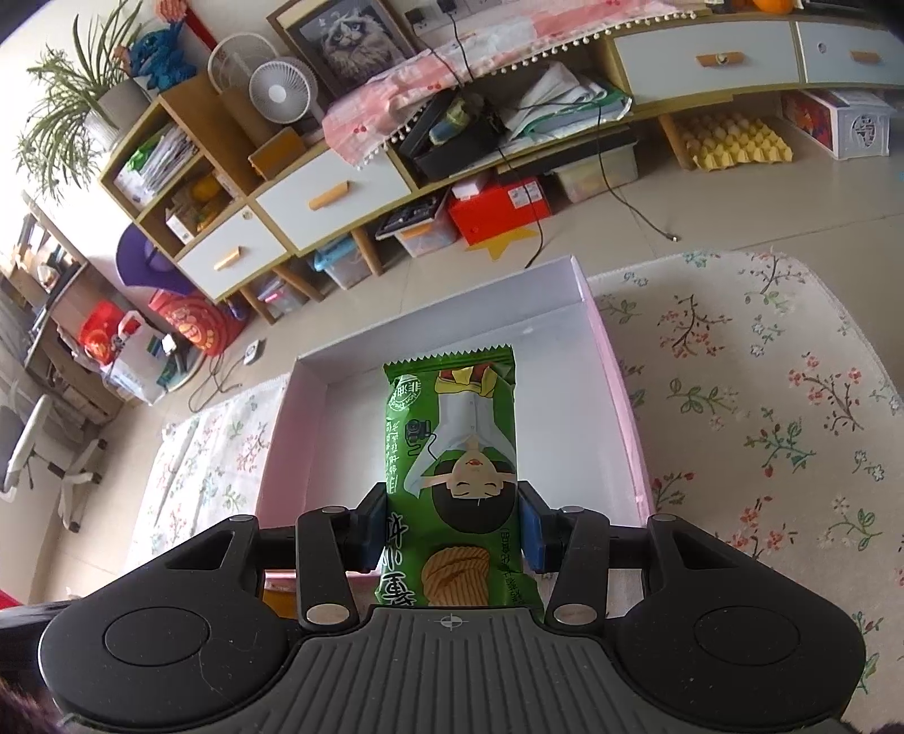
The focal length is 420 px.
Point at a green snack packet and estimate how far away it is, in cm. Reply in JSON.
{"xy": [453, 531], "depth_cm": 11.5}
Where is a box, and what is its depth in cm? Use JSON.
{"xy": [497, 210], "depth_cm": 92.5}
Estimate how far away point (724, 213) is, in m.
0.691
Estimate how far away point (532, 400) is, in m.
0.277
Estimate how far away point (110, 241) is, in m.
1.246
